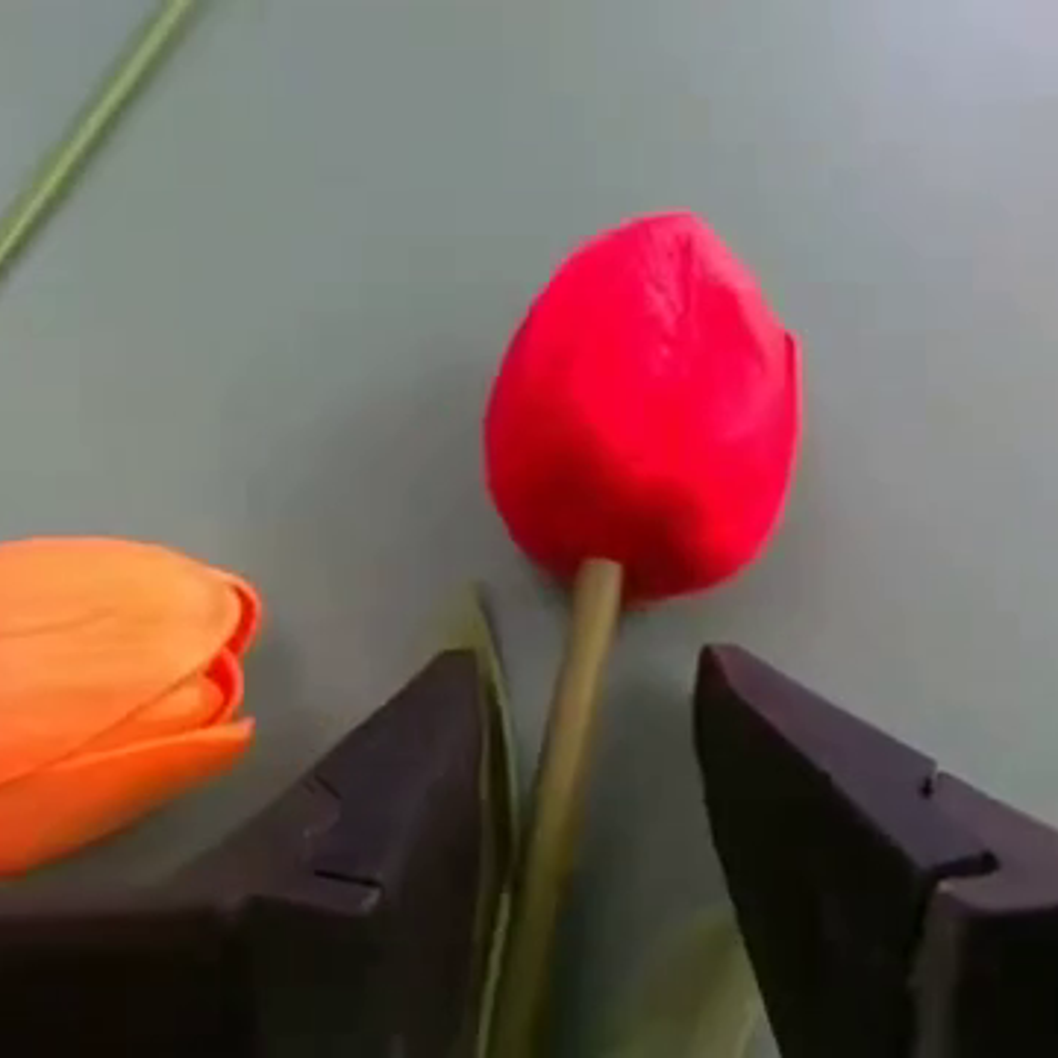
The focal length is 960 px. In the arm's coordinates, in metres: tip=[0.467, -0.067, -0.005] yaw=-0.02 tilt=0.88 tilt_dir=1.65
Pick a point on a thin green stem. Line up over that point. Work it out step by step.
Thin green stem: at (577, 700)
Where the gripper would land: (613, 691)
Error right in the image ~ -0.003 m
Error up in the image ~ -0.006 m
Image right, in the arm's axes = (cos(yaw), sin(yaw)) = (cos(-0.02), sin(-0.02)) = (1.000, -0.020)
Image up, in the arm's axes = (-sin(yaw), cos(yaw)) = (0.020, 1.000)
Move = error right * image right + error up * image up = -0.003 * (1.000, -0.020) + (-0.006) * (0.020, 1.000) = (-0.003, -0.006) m
New position = tip + move = (0.467, -0.067) + (-0.003, -0.006) = (0.464, -0.073) m
Distance to move = sqrt((-0.003)**2 + (-0.006)**2) = 0.007 m
Lined up already (within 0.02 m)? 0.007 < 0.02, so yes
